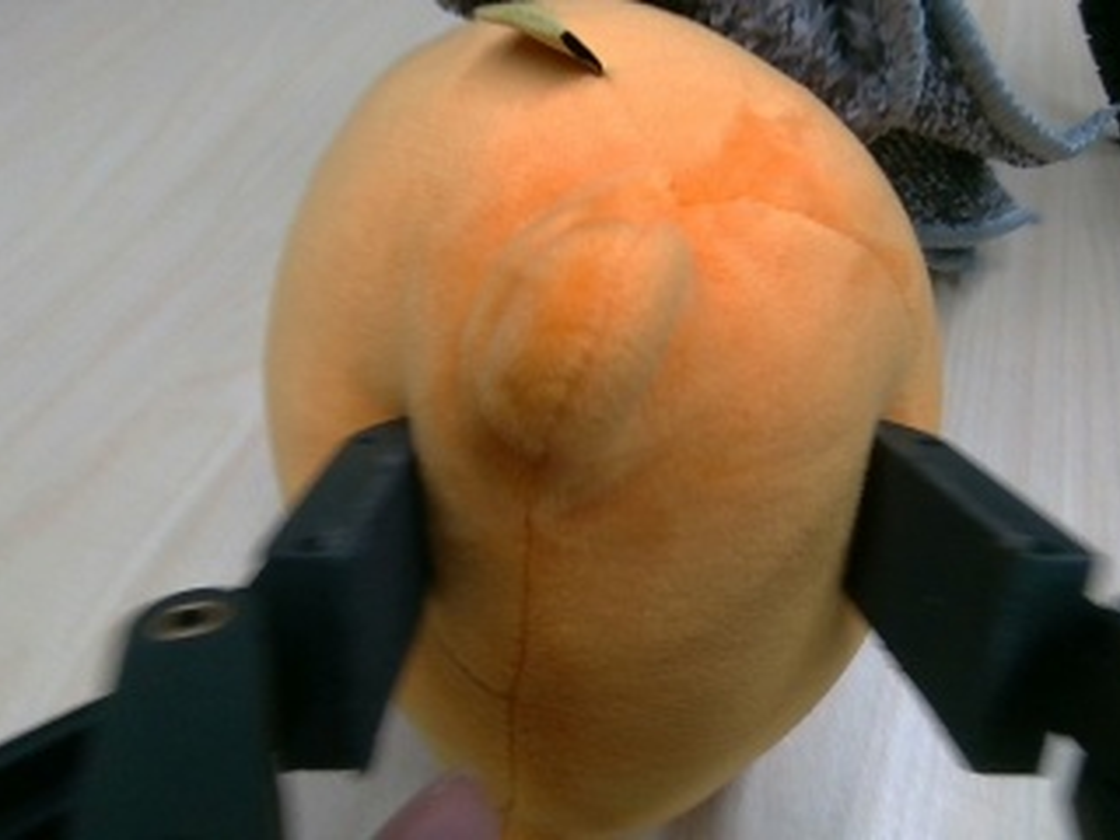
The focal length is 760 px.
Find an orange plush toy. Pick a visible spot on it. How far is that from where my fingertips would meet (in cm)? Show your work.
Where the fingertips would meet: at (635, 470), depth ≈ 11.4 cm
Orange plush toy: at (603, 271), depth ≈ 7.1 cm
Forward = object depth - fingertip depth = 7.1 - 11.4 = -4.3 cm
Right of the fingertips ≈ -0.7 cm
Down from the fingertips ≈ -2.1 cm
Total distance = √(forward² + right² + down²) = √((-4.3)² + (-0.7)² + (-2.1)²) = 4.8 cm
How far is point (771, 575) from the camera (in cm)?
8.3
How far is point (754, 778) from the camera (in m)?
0.146
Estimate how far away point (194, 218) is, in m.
0.264
